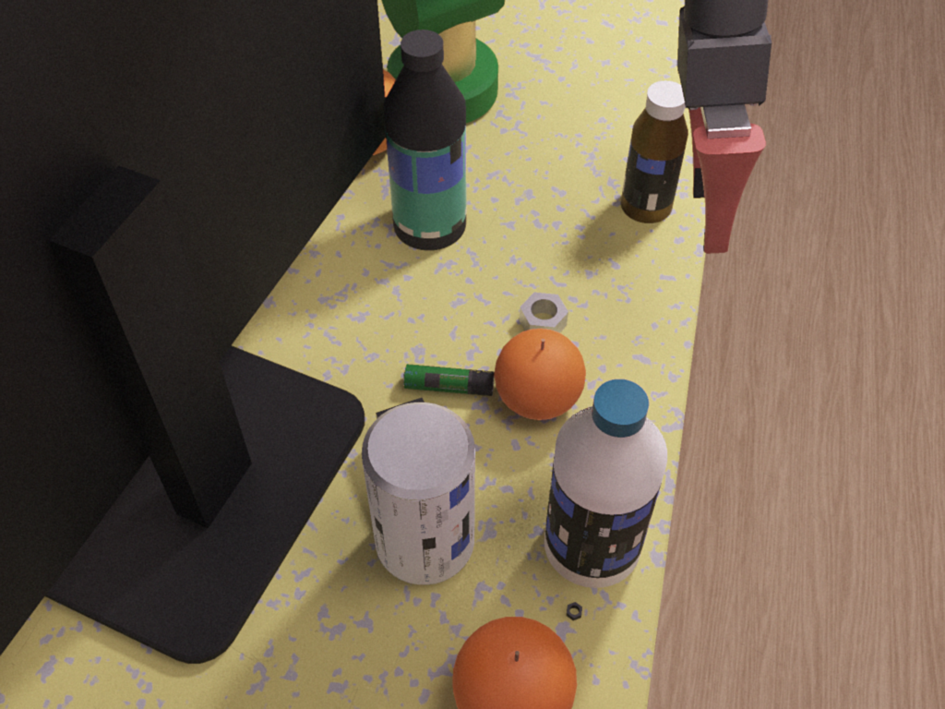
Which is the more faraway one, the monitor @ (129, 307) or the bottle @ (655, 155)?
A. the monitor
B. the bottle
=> B
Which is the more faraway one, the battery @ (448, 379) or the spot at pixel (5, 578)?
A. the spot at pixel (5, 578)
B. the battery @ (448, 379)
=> B
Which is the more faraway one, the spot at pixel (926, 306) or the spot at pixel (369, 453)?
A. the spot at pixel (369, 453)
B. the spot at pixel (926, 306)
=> B
